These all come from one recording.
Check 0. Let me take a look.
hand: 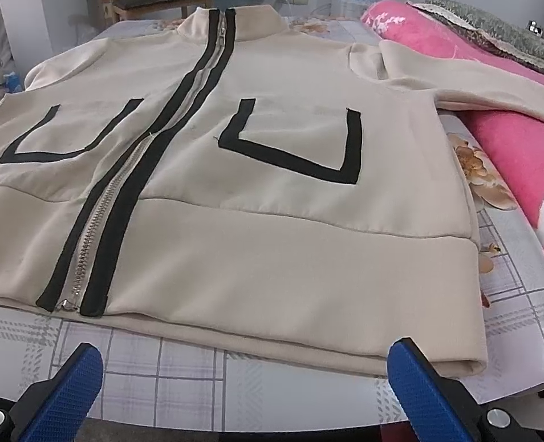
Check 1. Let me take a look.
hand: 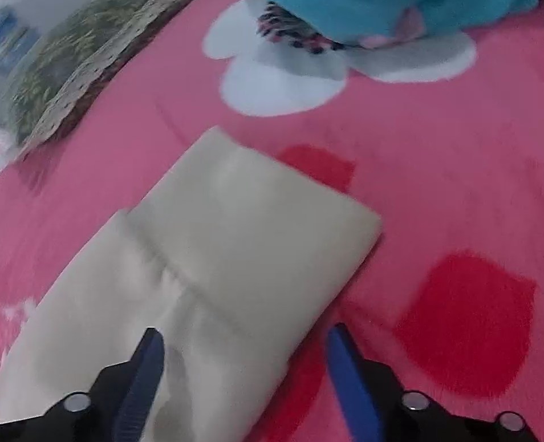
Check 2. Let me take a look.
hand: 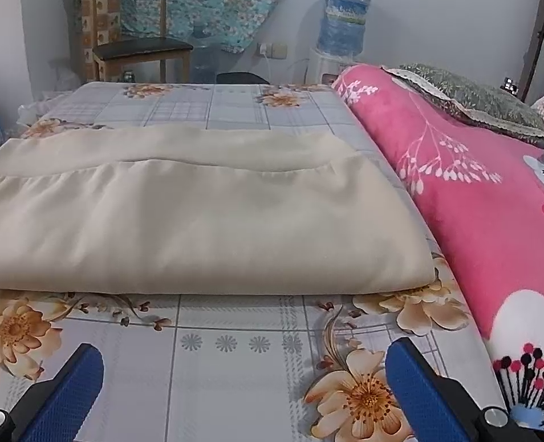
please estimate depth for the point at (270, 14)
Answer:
177 centimeters
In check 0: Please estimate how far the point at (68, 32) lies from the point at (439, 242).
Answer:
202 centimeters
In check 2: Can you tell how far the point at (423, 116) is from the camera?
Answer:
60 centimeters
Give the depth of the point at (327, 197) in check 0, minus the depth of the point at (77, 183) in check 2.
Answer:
-7 centimeters
